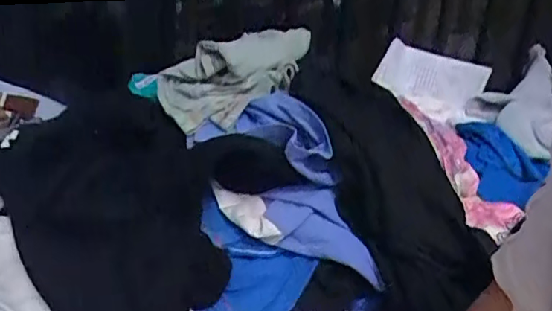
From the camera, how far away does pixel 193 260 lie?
25.30 inches

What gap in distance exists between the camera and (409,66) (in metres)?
1.04

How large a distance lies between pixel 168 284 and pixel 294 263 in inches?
5.80

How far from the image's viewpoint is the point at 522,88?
103.5cm

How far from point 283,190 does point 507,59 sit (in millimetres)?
697

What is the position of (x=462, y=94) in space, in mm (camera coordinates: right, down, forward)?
(366, -121, 1081)

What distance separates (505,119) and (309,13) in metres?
0.39

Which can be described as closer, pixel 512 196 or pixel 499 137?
pixel 512 196

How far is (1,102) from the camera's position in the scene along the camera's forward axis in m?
0.77

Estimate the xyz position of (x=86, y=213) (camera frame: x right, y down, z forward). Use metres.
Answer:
(-0.207, 0.063, 0.600)

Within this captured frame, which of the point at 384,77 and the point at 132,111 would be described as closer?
the point at 132,111

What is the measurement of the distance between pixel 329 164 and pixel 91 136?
292 millimetres

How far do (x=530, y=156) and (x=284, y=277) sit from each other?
1.623ft

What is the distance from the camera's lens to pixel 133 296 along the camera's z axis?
1.992 ft

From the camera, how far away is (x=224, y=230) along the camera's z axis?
649 mm

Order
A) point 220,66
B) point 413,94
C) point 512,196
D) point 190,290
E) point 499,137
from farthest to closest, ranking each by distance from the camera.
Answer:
1. point 413,94
2. point 499,137
3. point 512,196
4. point 220,66
5. point 190,290

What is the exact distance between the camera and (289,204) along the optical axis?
2.119 feet

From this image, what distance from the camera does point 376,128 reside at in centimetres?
71.0

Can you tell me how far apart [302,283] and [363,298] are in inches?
2.98

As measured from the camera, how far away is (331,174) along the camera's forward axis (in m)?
0.64

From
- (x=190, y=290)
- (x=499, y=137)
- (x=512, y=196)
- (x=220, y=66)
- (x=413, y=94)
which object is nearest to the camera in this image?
(x=190, y=290)

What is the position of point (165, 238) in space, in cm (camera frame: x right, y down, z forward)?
(-13.0, 9.8, 64.9)
